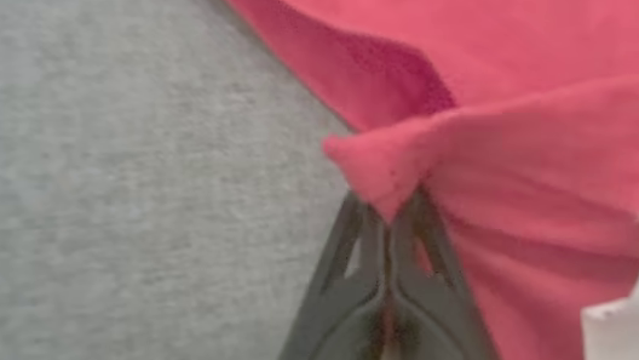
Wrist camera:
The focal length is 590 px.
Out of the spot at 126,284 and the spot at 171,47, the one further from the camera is the spot at 171,47.
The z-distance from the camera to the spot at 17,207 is 11 cm.
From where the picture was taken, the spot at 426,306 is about 8 cm away.
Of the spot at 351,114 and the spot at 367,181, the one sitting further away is the spot at 351,114.
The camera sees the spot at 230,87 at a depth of 12 cm.
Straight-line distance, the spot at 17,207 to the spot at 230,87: 4 cm.
